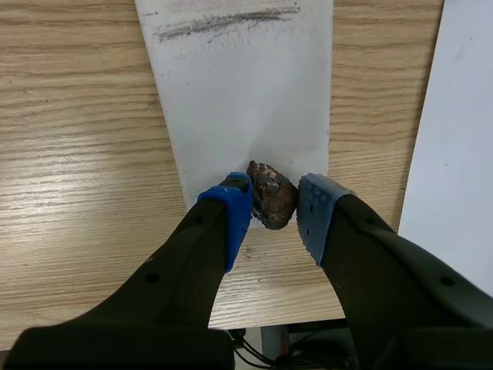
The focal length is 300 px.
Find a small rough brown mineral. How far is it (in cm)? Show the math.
Location: (274, 193)
Endpoints: (252, 197), (297, 190)
Apparent size = √((297 - 252)² + (197 - 190)²) = 46 px
Actual size ≈ 2.0 cm
Distance = focal length · actual size / apparent size = 300 · 2.0 / 46 = 13.0 cm
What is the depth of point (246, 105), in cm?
10.7
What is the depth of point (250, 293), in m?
0.176
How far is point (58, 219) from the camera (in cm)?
14.3
